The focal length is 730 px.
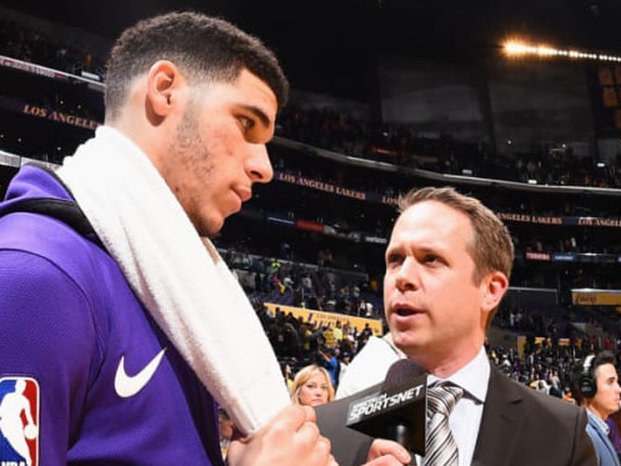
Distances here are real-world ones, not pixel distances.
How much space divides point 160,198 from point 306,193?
110 ft

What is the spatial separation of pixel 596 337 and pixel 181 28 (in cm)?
3337

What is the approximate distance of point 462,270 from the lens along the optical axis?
2.10 metres

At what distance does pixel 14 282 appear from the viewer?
0.91m

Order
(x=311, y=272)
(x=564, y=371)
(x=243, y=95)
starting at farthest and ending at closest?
1. (x=311, y=272)
2. (x=564, y=371)
3. (x=243, y=95)

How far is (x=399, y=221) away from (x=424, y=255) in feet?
0.52

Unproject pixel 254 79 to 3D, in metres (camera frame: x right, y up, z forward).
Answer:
(-0.11, 0.29, 1.39)

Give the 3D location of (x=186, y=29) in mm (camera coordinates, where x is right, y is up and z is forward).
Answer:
(-236, 389, 1379)

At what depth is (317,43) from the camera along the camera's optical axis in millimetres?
37637

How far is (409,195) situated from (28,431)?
1.68m

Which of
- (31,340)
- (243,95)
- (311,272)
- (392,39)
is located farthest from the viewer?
(392,39)

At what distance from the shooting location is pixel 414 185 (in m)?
37.6

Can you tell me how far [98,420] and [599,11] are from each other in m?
40.0

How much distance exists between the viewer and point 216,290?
1134 mm

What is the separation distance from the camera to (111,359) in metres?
1.01

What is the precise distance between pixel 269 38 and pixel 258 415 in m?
35.8

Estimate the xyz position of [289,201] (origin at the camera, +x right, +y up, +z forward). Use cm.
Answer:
(-103, 150, 3508)

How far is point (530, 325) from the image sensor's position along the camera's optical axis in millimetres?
31160

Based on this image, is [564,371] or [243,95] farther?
[564,371]

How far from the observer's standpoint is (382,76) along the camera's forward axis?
39.5 meters

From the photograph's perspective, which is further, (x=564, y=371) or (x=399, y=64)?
(x=399, y=64)

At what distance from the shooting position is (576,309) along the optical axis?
36219mm

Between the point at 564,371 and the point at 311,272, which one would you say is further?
the point at 311,272
